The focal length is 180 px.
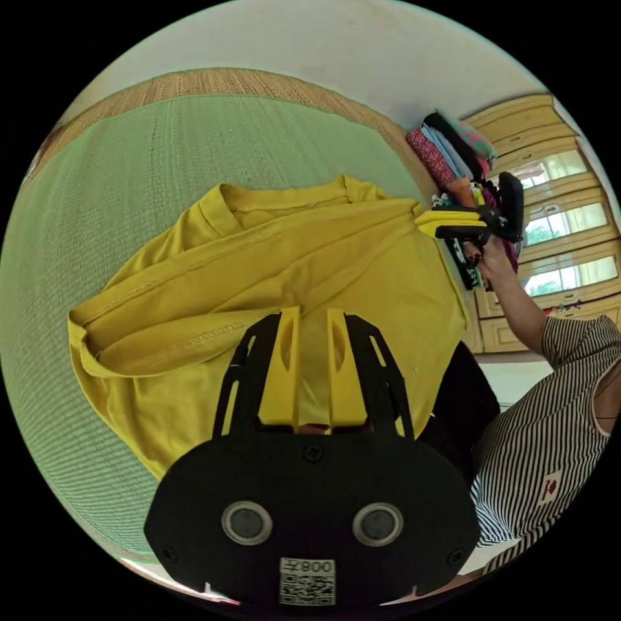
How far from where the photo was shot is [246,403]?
0.216ft

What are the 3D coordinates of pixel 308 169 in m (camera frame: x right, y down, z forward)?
(-0.010, -0.237, 0.238)

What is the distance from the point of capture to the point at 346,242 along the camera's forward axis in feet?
0.776

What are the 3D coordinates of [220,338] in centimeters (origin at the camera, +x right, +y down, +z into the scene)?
(-8.2, 2.0, 14.6)

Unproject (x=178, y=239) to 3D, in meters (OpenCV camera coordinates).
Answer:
(-0.129, -0.072, 0.135)

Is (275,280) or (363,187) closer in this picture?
(275,280)

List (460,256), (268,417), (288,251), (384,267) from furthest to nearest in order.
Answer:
1. (460,256)
2. (384,267)
3. (288,251)
4. (268,417)

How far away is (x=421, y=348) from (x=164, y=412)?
36.9 centimetres

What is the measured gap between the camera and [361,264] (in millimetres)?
244

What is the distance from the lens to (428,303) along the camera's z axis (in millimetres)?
326

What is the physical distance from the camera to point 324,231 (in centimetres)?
22.0

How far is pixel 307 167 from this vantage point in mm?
238

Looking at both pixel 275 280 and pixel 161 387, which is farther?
pixel 275 280

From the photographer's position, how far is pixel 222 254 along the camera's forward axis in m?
0.157

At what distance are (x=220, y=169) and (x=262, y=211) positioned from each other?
0.300 feet

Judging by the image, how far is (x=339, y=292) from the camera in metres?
0.218

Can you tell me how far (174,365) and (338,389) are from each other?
0.136m

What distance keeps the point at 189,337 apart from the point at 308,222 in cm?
18.3

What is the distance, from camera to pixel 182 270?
136mm

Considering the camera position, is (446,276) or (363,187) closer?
(363,187)

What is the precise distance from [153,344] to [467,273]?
2.761 feet

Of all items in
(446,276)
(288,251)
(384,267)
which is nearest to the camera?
(288,251)

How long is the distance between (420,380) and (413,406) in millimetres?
48
